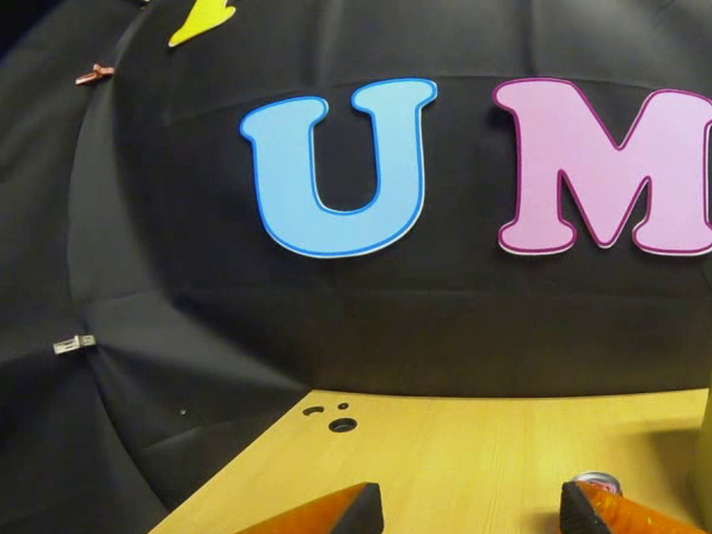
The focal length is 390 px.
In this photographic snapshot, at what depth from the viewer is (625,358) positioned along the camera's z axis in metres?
0.503

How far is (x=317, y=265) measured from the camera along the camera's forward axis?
0.649 m

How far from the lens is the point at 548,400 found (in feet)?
1.928

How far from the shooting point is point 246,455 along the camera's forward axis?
58.1cm

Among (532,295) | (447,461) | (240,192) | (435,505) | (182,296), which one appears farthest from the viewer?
(182,296)

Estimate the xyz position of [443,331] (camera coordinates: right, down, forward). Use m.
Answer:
(0.143, 0.121, 0.610)

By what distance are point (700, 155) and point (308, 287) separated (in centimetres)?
68.9

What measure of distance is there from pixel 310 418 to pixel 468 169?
1.889 ft

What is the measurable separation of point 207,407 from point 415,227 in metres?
0.617

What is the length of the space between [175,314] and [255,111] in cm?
48.0

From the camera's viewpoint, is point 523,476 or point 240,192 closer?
point 523,476

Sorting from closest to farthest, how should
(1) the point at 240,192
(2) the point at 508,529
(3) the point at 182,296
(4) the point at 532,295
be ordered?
(2) the point at 508,529 < (4) the point at 532,295 < (1) the point at 240,192 < (3) the point at 182,296

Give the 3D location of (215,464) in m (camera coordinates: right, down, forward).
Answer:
(-0.363, 0.478, 0.737)

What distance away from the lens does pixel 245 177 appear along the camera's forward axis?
659mm

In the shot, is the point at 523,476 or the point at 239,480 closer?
the point at 523,476

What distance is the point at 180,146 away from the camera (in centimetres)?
70.1

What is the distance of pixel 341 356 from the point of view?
69.3 centimetres

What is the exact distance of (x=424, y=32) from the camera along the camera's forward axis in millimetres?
516

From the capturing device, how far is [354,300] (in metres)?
0.646

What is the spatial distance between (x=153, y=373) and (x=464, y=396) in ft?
2.164

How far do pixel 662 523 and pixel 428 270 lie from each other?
1.745ft

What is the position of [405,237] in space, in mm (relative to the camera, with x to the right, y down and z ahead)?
(75, -53, 589)
